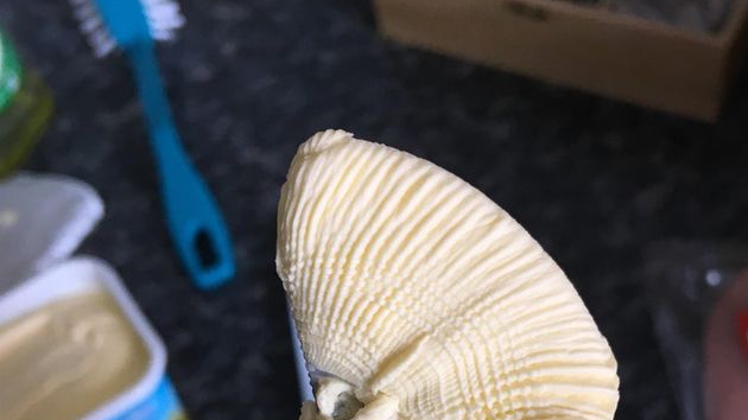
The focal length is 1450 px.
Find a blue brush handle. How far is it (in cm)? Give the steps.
Pixel: (181, 182)
Edges: (133, 44), (216, 286)
Span in pixels = √((216 − 133)² + (286 − 44)²) = 256 px
Real span ≈ 9.5 cm
Depth = focal length × real span ÷ span in pixels = 1450 × 9.5 ÷ 256 = 53.8 cm
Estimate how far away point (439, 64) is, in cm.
57.3
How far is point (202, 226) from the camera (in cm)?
53.3
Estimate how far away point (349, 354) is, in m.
0.315
